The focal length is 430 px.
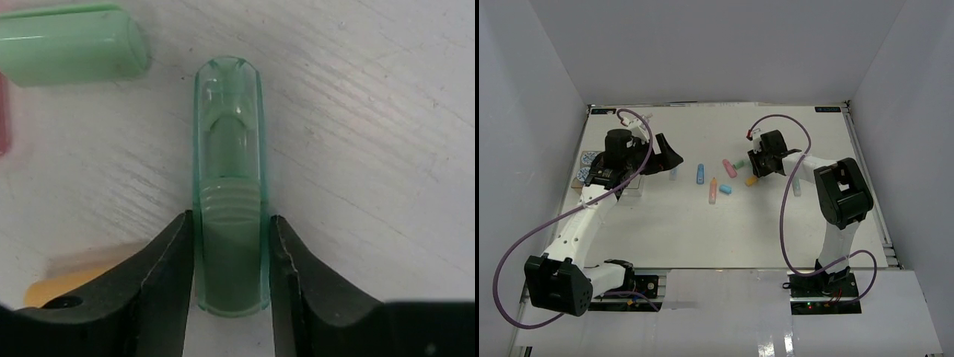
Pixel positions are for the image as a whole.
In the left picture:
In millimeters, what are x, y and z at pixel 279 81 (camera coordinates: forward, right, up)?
(139, 14, 31)

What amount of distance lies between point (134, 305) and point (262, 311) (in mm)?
93

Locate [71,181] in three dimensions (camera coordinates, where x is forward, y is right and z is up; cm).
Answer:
(14.8, -5.6, -0.1)

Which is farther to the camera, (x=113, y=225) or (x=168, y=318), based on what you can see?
(x=113, y=225)

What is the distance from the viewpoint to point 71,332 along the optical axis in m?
0.045

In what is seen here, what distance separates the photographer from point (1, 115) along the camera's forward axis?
13.9 cm

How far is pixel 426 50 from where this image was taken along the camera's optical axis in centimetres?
13.5

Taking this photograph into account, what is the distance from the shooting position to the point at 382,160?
0.144 metres

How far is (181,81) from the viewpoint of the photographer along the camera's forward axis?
13.9 cm

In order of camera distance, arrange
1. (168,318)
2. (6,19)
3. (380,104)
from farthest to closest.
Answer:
(380,104) → (6,19) → (168,318)

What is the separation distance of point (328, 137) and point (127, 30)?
0.232ft

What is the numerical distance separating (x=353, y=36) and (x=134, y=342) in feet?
0.363

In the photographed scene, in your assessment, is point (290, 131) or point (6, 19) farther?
point (290, 131)

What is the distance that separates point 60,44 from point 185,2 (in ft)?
0.131

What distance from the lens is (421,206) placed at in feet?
0.484

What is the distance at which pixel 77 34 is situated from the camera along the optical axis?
0.118 m

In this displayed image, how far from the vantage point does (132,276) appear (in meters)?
0.090
